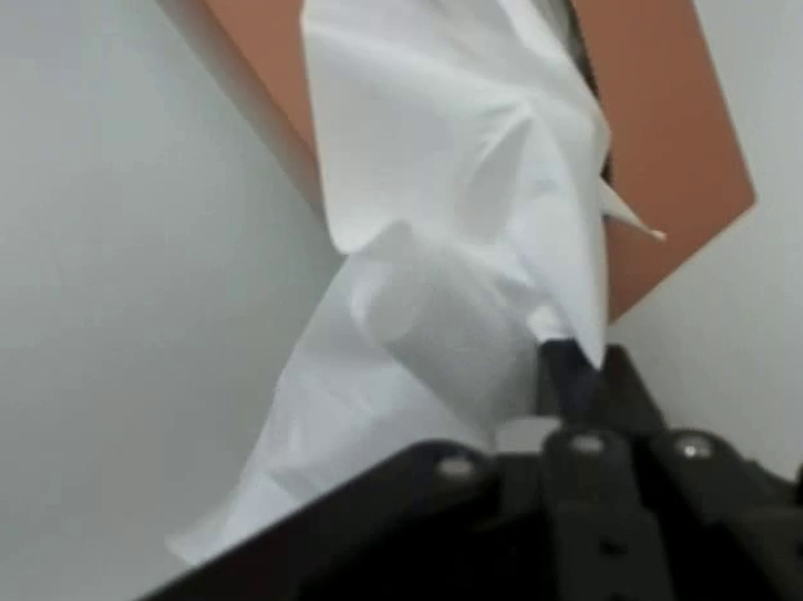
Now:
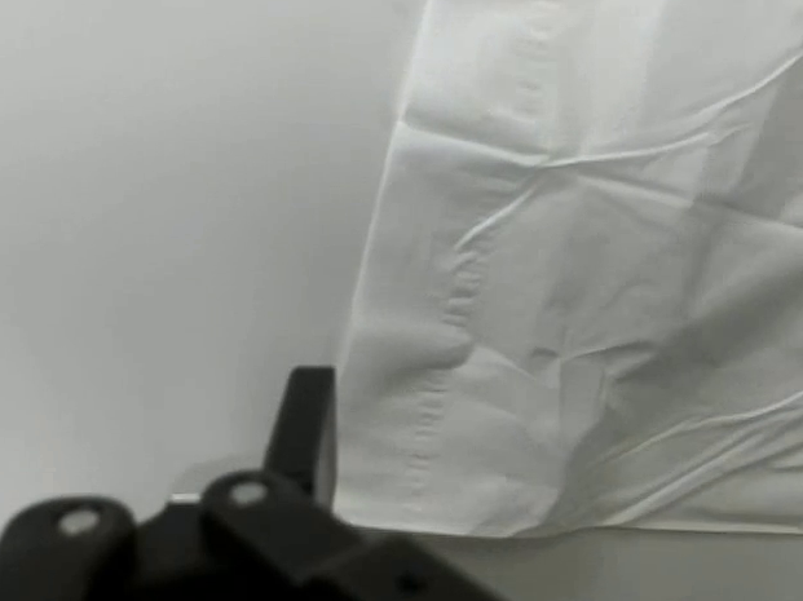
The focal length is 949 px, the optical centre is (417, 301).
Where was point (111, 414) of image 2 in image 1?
out of view
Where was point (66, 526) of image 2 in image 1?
on the gripper
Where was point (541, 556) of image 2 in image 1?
out of view
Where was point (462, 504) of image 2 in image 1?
out of view
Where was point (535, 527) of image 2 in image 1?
out of view
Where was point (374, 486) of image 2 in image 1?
out of view
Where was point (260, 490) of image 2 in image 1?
on the gripper
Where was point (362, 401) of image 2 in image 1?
out of view
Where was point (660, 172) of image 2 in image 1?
out of view
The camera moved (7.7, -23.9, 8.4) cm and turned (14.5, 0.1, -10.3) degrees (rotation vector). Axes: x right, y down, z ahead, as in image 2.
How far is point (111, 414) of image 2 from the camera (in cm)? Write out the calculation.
Match in image 1: out of view, so can't triangulate
Depth ≈ 23.3 cm
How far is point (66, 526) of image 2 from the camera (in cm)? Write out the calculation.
Match in image 1: it moves with the camera, so can't triangulate
Depth ≈ 10.5 cm
